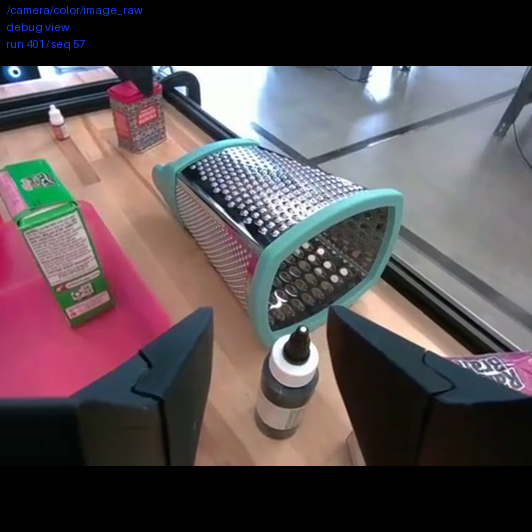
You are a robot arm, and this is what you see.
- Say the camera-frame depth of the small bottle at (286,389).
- 8.3 inches.
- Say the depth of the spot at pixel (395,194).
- 11.2 inches.
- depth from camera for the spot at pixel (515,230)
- 76.1 inches.
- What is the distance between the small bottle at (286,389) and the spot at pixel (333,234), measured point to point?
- 7.5 inches.
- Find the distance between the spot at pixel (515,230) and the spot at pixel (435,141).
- 34.8 inches.
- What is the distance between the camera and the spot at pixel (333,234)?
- 14.2 inches.
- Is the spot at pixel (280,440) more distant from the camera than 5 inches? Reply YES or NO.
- YES.
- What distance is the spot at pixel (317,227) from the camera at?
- 9.6 inches.
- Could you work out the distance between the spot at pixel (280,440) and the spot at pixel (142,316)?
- 6.1 inches.
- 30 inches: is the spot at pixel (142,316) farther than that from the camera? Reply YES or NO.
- NO.
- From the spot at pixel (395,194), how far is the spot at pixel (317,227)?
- 3.2 inches.
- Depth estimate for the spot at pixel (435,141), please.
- 98.6 inches.
